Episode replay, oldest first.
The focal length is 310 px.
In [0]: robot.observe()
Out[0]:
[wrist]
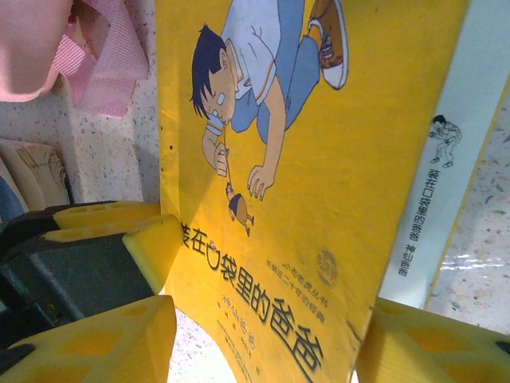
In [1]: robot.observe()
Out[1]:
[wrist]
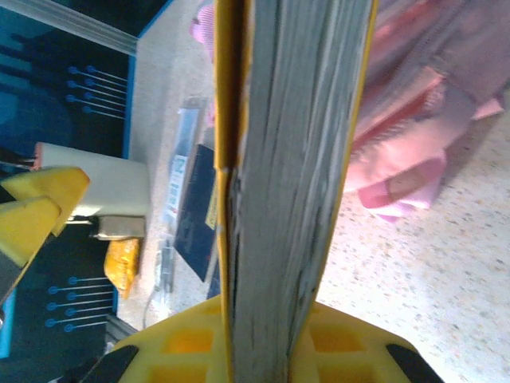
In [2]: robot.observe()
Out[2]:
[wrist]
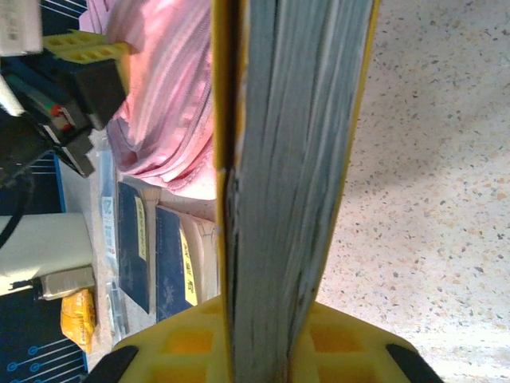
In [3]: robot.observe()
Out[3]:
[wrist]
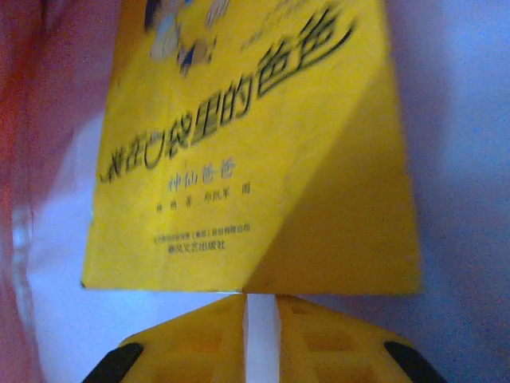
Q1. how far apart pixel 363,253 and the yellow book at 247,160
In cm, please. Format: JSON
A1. {"result_cm": 4.3}

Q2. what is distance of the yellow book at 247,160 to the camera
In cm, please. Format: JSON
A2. {"result_cm": 9.6}

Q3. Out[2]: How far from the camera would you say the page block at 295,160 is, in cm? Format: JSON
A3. {"result_cm": 4.9}

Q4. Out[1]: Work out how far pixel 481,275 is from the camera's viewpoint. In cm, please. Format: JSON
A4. {"result_cm": 21.7}

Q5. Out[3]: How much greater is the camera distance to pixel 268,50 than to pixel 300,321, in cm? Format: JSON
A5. {"result_cm": 2.6}

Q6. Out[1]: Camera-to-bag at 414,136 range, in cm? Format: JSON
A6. {"result_cm": 20.2}

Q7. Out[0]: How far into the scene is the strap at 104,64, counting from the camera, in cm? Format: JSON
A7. {"result_cm": 15.6}

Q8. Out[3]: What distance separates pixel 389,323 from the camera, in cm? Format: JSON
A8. {"result_cm": 8.2}

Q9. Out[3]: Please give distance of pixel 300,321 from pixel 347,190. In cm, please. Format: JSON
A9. {"result_cm": 3.4}

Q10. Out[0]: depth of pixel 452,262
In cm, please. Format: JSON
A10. {"result_cm": 11.9}

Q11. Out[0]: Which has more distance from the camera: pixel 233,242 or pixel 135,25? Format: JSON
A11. {"result": "pixel 135,25"}

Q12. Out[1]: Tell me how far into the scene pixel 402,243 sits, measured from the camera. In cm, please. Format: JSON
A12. {"result_cm": 26.1}

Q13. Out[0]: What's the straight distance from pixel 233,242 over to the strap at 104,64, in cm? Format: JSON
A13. {"result_cm": 11.2}

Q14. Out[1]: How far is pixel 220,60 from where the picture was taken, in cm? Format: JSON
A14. {"result_cm": 4.5}

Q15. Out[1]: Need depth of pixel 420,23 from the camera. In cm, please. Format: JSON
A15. {"result_cm": 20.8}

